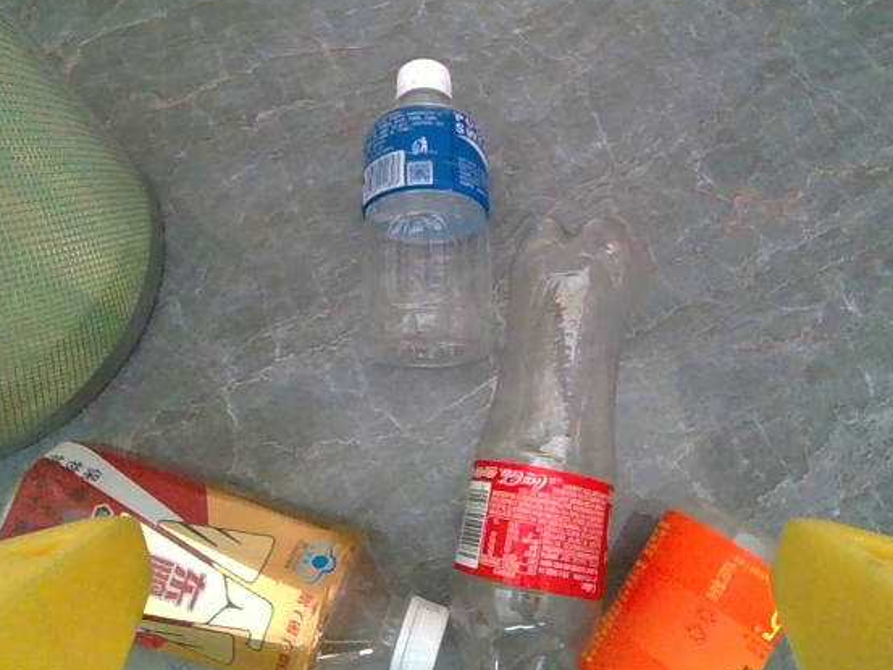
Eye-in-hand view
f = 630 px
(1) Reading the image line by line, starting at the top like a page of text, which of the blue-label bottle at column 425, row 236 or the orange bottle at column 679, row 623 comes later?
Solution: The orange bottle.
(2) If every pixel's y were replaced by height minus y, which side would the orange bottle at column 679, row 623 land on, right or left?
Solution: Right.
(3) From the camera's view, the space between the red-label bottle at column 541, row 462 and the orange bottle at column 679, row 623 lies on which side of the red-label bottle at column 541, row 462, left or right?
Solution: Right.
